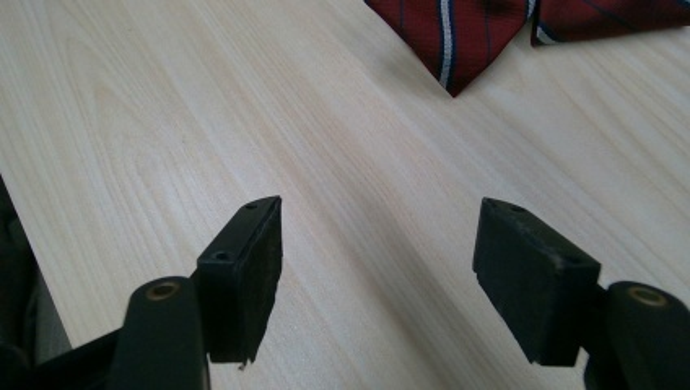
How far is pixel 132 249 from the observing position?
0.171 metres

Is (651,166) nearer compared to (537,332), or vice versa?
(537,332)

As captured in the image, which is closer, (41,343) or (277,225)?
(277,225)

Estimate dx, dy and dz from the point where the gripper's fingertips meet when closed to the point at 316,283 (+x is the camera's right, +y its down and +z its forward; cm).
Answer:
(-2.1, 3.2, 4.2)

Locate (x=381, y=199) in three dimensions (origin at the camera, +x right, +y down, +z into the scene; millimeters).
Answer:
(17, 2, 159)

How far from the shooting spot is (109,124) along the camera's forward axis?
18.9 cm

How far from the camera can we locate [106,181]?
7.14 inches

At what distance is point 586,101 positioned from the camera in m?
0.155

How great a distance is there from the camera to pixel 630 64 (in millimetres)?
157

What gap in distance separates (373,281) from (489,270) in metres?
0.066

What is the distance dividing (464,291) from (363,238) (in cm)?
4.7

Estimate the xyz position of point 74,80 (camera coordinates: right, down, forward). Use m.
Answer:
(-0.154, -0.065, 0.200)

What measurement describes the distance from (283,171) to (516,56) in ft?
0.400

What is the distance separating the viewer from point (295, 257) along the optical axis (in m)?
0.158

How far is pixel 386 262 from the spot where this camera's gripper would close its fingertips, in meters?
0.047

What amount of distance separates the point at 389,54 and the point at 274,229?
0.394 ft

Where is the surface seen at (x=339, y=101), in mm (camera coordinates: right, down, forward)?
(-3, -45, 173)

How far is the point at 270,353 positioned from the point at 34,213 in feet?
0.479

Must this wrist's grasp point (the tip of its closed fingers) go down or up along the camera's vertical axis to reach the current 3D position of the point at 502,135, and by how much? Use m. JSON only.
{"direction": "up", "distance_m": 0.033}

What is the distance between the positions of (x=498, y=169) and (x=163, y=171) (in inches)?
6.31

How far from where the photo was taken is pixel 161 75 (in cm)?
19.1

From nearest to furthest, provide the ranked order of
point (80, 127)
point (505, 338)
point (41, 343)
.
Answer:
point (505, 338) → point (80, 127) → point (41, 343)

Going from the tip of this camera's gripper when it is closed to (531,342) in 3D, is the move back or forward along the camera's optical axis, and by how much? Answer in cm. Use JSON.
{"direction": "back", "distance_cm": 3.7}

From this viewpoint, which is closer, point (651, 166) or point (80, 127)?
point (651, 166)

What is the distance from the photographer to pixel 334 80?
176mm

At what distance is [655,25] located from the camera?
15.3 cm

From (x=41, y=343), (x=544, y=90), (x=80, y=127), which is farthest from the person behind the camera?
(x=41, y=343)
